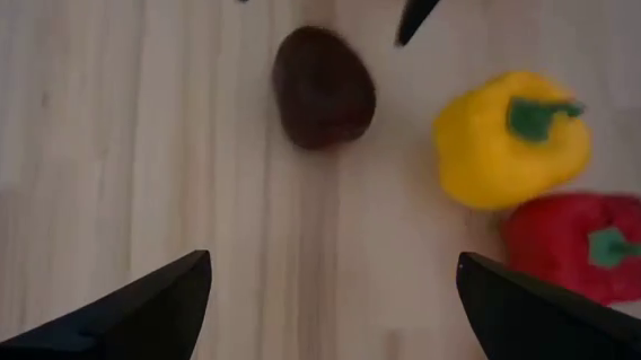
How far to the side of the end effector does the yellow pepper at 511,131 lie? (Unit: mm) -> 94 millimeters to the right
If we only count the gripper's forward direction, how far is the yellow pepper at 511,131 from the fingertips? (Unit: mm) -> about 90 millimeters
Looking at the wrist feed, should the fingers be moved up or down to point at the yellow pepper at 511,131? -> up
